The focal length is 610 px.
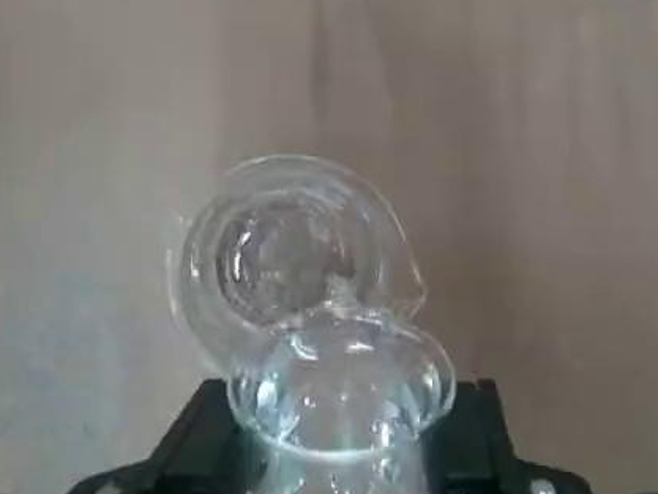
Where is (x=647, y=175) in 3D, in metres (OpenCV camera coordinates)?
(0.170, -0.038, 0.309)

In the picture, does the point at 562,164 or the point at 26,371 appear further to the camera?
the point at 562,164

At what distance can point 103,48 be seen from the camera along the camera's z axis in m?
0.285

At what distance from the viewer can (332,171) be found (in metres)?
0.293

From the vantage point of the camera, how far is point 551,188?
0.999ft

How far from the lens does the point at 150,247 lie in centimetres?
28.8

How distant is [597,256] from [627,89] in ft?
0.299

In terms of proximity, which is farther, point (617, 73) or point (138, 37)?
point (617, 73)

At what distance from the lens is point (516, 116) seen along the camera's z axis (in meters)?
0.302

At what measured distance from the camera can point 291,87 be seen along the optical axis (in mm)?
293

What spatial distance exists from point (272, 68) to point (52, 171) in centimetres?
10.9

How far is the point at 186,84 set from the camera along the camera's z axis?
0.288 m

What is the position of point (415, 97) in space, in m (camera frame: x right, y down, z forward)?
(0.043, -0.075, 0.298)

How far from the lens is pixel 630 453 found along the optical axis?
1.017 feet

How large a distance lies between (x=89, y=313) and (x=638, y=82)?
0.297 meters

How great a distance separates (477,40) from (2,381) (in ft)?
0.895

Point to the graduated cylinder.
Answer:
[335, 382]
